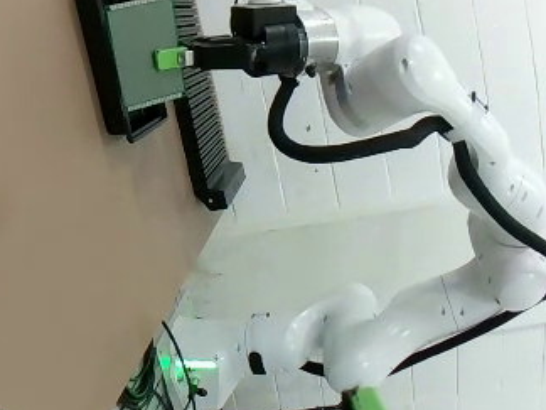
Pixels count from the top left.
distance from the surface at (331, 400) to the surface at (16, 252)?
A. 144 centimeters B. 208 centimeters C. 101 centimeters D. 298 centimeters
B
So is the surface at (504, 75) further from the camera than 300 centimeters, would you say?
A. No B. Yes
A
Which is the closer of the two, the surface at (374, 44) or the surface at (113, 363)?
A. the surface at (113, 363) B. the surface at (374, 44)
A
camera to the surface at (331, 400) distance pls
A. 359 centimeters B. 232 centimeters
B
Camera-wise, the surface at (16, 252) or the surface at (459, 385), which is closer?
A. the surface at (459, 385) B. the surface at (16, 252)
B
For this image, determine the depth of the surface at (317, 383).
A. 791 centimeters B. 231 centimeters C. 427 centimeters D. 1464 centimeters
B
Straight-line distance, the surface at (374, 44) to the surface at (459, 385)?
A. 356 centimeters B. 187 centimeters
B
